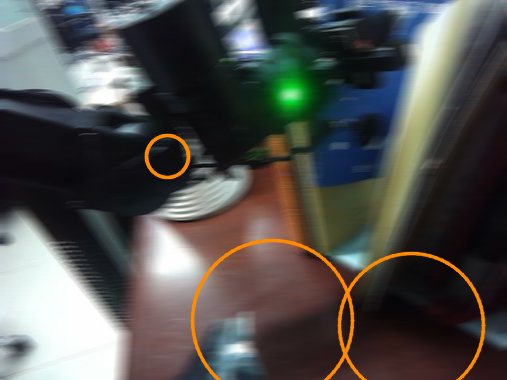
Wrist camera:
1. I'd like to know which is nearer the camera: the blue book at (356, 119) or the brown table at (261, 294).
The blue book
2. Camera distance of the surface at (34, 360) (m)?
1.31 meters
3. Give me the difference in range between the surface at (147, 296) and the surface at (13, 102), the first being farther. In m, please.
0.25 meters
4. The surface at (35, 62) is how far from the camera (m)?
1.93 meters
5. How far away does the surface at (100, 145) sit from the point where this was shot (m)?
0.23 meters
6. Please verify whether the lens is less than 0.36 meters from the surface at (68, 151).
Yep
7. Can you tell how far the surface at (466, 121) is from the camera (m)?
0.20 meters
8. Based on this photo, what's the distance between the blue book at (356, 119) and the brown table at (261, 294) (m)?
0.23 meters
